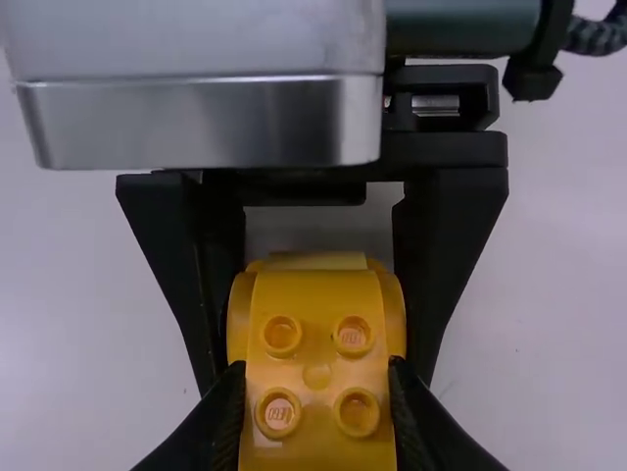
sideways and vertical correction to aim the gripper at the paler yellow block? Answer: 0.0 in left, then 0.6 in up
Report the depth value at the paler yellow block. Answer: 3.6 in
